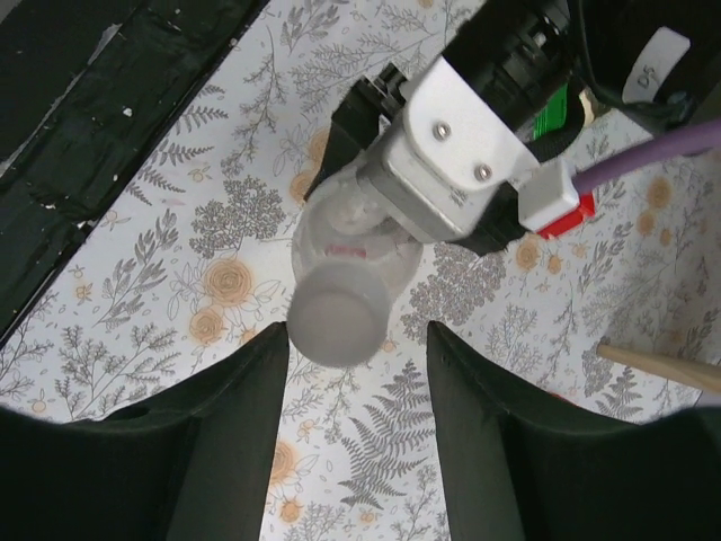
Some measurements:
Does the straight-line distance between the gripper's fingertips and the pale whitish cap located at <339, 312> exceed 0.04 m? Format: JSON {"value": false}
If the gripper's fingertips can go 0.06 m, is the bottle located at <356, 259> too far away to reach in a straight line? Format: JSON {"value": false}
